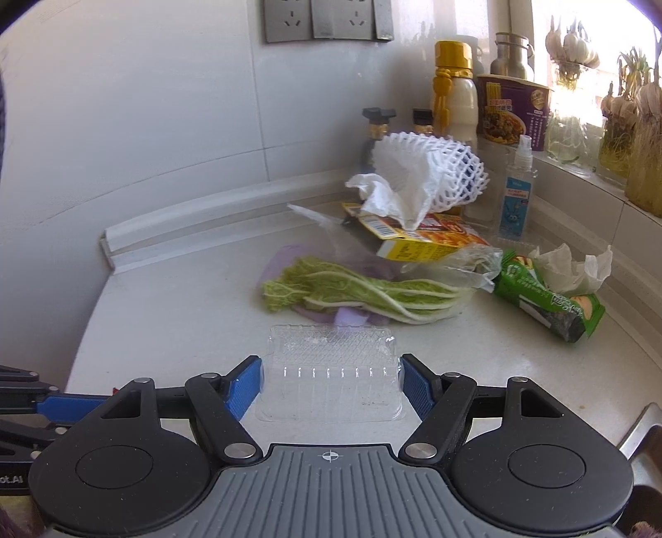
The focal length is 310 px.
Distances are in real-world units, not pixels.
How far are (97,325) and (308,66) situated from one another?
0.384 meters

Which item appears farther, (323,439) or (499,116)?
(499,116)

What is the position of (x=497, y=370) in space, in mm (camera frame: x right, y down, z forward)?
(118, 60, 194)

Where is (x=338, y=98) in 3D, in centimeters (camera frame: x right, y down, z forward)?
(0.6, -23.7, 33.7)

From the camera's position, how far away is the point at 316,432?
172 millimetres

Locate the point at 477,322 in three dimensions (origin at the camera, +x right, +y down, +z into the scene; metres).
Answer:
(0.119, 0.029, 0.234)

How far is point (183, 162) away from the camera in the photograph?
0.323 metres

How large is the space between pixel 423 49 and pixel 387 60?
0.061m

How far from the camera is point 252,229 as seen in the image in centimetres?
38.3

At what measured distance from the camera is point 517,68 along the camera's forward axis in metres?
0.291

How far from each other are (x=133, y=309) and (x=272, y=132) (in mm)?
262

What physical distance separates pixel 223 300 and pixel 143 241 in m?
0.171

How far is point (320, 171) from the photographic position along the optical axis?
387mm

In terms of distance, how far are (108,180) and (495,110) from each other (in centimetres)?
51.3

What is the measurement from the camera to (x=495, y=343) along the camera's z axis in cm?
21.4

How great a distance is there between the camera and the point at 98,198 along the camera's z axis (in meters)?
0.301

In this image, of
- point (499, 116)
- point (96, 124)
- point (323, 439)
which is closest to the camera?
point (323, 439)

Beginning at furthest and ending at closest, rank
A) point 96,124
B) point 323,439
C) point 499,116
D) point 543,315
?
point 499,116 → point 96,124 → point 543,315 → point 323,439

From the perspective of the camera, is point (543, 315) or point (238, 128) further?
point (238, 128)

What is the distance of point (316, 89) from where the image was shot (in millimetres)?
323

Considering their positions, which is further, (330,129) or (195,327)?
(330,129)

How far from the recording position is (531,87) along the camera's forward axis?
27.0 centimetres

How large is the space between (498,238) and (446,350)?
0.615 ft
